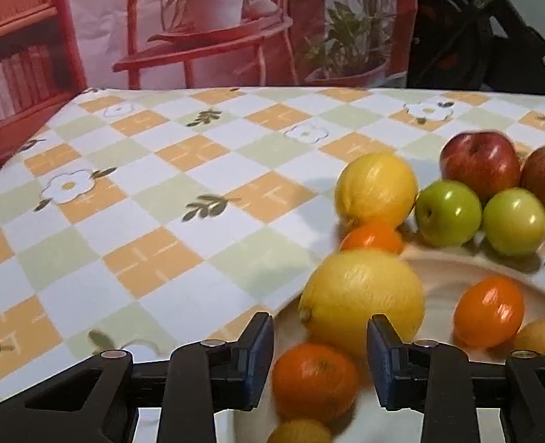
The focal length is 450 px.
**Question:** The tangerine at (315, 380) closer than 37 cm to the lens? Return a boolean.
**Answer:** true

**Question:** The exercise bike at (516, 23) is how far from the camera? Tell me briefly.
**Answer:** 111 cm, roughly.

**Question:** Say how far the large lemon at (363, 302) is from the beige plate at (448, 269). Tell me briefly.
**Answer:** Approximately 8 cm.

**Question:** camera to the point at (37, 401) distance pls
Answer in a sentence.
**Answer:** The point at (37, 401) sits about 8 cm away.

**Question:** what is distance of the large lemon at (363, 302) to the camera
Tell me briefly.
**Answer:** Around 20 cm.

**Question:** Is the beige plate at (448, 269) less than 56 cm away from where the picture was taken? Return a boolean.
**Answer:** true

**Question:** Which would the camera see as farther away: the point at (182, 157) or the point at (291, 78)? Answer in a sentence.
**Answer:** That would be the point at (291, 78).

